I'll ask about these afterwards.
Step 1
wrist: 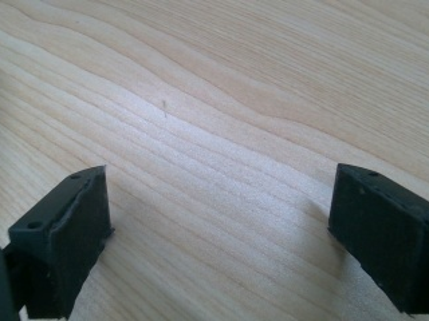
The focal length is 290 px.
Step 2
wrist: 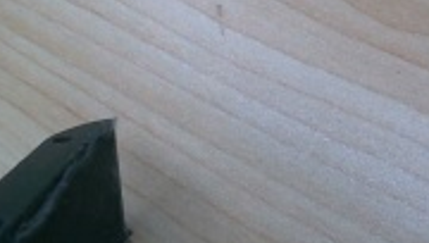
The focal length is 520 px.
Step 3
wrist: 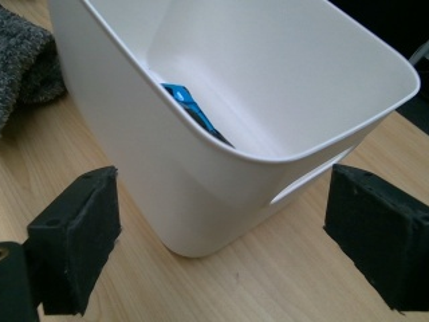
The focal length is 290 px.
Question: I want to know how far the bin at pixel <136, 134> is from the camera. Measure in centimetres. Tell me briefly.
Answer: That's 18.2 centimeters.

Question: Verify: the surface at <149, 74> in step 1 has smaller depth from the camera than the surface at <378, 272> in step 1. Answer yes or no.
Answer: No

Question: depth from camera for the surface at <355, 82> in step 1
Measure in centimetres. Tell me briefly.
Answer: The surface at <355, 82> in step 1 sits about 14.2 centimeters away.

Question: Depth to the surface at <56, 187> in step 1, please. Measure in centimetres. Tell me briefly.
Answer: It's about 6.9 centimeters away.

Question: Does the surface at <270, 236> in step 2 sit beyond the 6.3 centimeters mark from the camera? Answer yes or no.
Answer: Yes

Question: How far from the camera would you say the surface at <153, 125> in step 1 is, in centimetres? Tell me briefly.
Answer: Depth: 12.3 centimeters.

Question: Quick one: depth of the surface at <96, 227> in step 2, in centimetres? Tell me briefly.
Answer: Around 8.3 centimeters.

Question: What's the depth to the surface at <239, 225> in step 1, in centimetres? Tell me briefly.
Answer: About 10.4 centimeters from the camera.

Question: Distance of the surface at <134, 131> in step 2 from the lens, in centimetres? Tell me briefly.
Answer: Depth: 11.6 centimeters.

